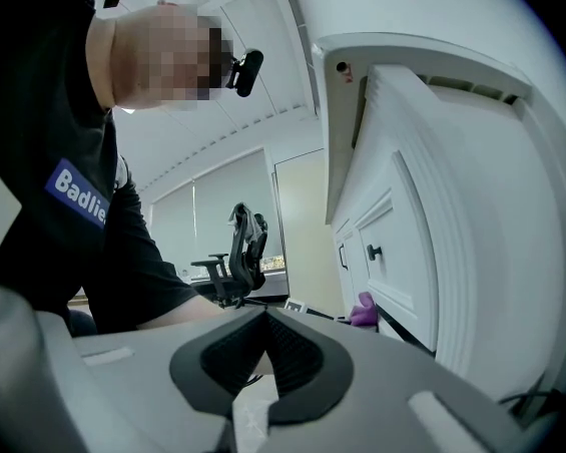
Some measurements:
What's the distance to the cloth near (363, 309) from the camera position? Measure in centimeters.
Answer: 28
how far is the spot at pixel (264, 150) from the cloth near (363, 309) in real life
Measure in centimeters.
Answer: 276
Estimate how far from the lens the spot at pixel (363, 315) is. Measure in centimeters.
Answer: 27
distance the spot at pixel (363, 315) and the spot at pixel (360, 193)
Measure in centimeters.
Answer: 26
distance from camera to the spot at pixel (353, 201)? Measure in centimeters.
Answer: 40
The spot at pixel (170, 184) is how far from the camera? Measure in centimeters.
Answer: 311
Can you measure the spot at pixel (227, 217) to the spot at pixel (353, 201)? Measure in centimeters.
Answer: 257
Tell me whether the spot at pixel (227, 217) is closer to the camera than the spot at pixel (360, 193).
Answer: No.
